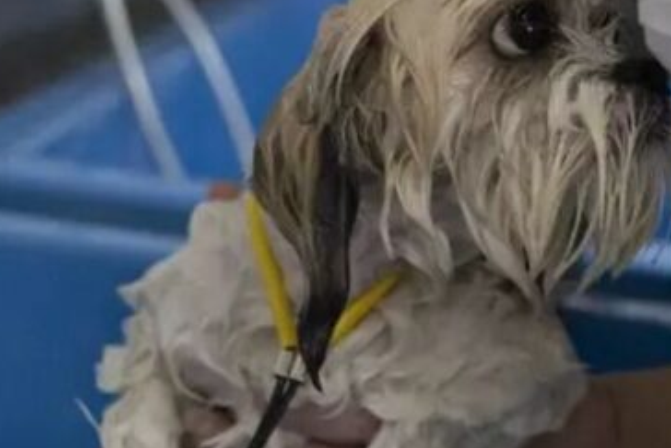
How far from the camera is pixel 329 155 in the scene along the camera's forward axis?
88 centimetres

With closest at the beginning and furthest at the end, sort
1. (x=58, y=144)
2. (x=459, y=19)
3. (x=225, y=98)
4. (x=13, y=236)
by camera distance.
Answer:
(x=459, y=19)
(x=13, y=236)
(x=58, y=144)
(x=225, y=98)

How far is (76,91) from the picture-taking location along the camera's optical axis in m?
1.60

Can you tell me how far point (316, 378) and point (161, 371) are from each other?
112 mm

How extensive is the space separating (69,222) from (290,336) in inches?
16.2

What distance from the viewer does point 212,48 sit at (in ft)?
6.12

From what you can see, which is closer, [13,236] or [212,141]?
[13,236]

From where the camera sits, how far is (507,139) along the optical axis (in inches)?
34.6

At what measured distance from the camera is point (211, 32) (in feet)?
6.30

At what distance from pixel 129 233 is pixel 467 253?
1.27 ft

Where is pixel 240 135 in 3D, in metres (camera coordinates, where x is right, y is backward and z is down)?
(-0.09, -1.77, -0.09)

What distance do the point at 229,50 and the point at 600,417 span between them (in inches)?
37.8

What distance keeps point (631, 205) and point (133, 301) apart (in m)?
0.31

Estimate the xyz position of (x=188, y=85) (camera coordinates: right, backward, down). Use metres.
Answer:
(-0.15, -1.78, -0.14)

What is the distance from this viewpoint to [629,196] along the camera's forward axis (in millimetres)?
887

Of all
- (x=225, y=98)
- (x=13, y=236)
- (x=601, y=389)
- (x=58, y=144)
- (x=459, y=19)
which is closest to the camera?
(x=459, y=19)

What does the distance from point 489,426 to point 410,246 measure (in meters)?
0.11

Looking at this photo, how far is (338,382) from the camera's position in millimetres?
937

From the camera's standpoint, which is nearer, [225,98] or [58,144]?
[58,144]

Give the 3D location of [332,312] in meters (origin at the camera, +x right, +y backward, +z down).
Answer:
(0.00, -0.91, 0.05)

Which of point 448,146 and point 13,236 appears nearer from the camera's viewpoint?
point 448,146

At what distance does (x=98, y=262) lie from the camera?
1.22 meters

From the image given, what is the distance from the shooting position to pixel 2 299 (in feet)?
4.06
